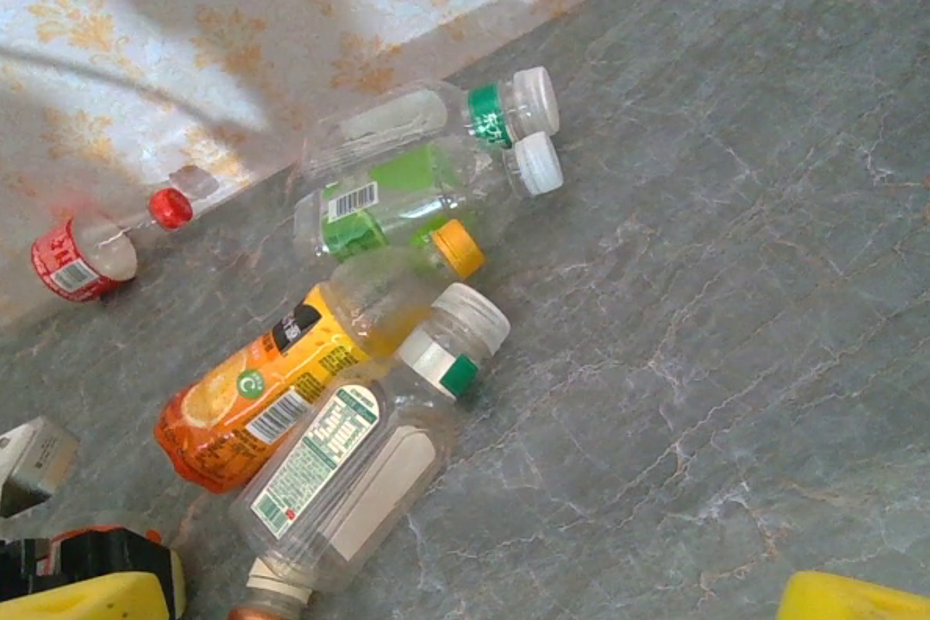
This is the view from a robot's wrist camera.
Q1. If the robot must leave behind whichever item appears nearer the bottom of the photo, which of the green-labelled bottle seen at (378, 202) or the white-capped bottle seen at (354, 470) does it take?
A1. the green-labelled bottle

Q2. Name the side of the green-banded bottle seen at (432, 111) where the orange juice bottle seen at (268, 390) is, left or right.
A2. left

